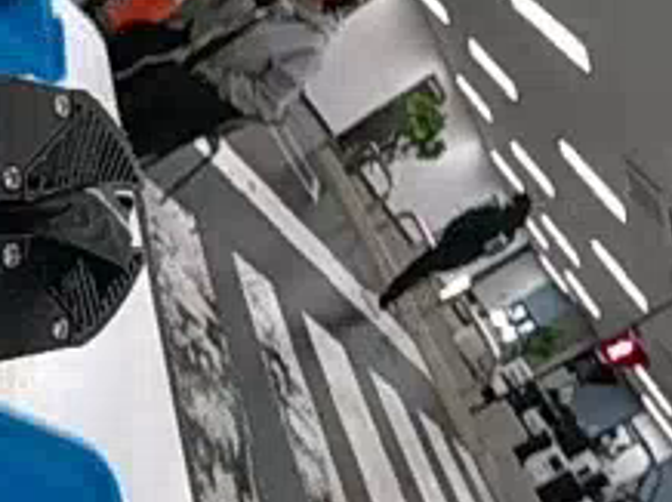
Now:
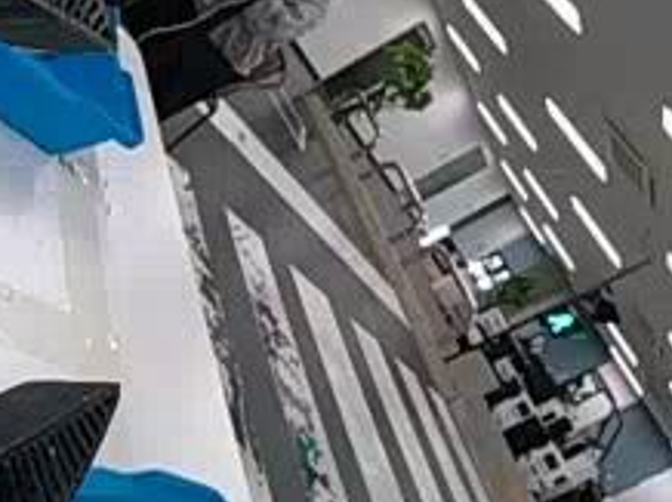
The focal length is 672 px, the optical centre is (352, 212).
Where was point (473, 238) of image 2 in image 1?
[494, 289]
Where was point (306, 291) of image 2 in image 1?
[320, 339]
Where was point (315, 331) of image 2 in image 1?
[331, 381]
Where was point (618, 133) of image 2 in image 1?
[635, 170]
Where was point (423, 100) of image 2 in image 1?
[436, 149]
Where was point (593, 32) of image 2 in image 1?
[602, 70]
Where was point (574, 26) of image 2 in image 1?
[584, 66]
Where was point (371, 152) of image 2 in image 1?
[385, 203]
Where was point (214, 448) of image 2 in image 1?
[146, 435]
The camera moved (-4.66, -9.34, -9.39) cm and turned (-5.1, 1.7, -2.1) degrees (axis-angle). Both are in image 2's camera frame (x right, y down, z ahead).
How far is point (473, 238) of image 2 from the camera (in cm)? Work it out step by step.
Same point in image 1: (494, 289)
Lens distortion: small
Without the rotation = (494, 289) rotated by (5.1, -1.7, 2.1) degrees = (471, 233)
Parallax in y = 233 − 238 = -5 px, too small to triangulate
Depth by eye ≈ 876.1 cm
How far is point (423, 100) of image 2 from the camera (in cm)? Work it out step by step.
Same point in image 1: (436, 149)
Lens distortion: small
Without the rotation = (436, 149) rotated by (5.1, -1.7, 2.1) degrees = (420, 91)
Parallax in y = 91 − 100 = -9 px, too small to triangulate
Depth by eye ≈ 839.7 cm
